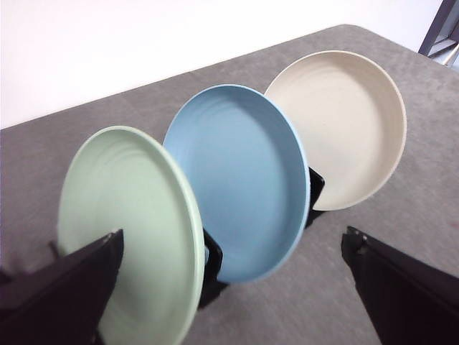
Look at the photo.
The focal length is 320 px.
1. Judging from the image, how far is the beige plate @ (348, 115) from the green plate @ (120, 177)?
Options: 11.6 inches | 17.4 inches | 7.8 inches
11.6 inches
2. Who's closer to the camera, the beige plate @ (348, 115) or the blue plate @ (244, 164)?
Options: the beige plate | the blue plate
the blue plate
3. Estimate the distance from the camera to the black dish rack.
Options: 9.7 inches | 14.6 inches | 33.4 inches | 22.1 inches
14.6 inches
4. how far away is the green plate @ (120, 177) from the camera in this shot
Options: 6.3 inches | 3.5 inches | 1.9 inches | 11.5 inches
11.5 inches
